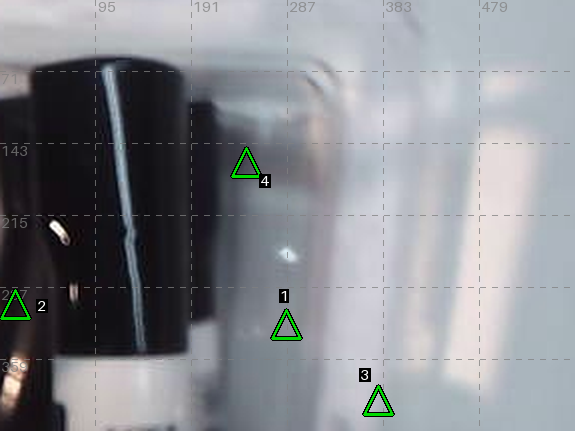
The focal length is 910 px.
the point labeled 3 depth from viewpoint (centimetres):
12.9
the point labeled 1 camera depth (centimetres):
13.2
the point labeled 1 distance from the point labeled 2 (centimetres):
3.9
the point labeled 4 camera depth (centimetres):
13.2
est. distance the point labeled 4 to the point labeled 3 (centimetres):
3.9
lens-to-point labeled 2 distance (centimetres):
11.8
